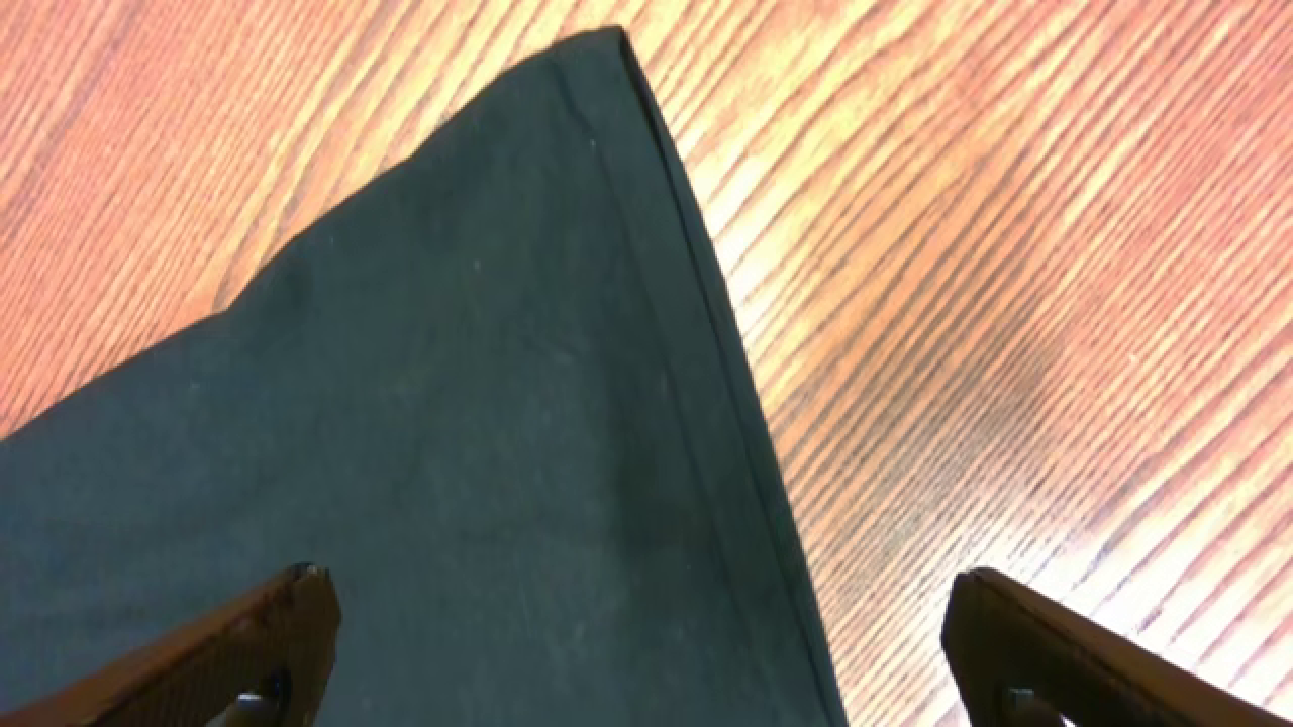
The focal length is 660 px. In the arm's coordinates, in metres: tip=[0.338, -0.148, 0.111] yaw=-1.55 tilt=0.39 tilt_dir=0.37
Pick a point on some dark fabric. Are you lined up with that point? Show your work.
Dark fabric: at (455, 421)
Spot straight below the gripper: (692, 445)
Error right in the picture ≈ -0.080 m
Error up in the picture ≈ 0.006 m
Picture right, in the arm's axes = (cos(yaw), sin(yaw)) = (cos(-1.55), sin(-1.55)) = (0.021, -1.000)
Picture up, in the arm's axes = (-sin(yaw), cos(yaw)) = (1.000, 0.021)
Move = error right × picture right + error up × picture up = -0.080 × (0.021, -1.000) + 0.006 × (1.000, 0.021) = (0.004, 0.080) m
Goal = tip + move = (0.338, -0.148) + (0.004, 0.080) = (0.342, -0.068) m
Length of the move = √(0.004² + 0.080²) = 0.080 m
Lined up (within 0.02 m)? 0.080 ≥ 0.02, so no
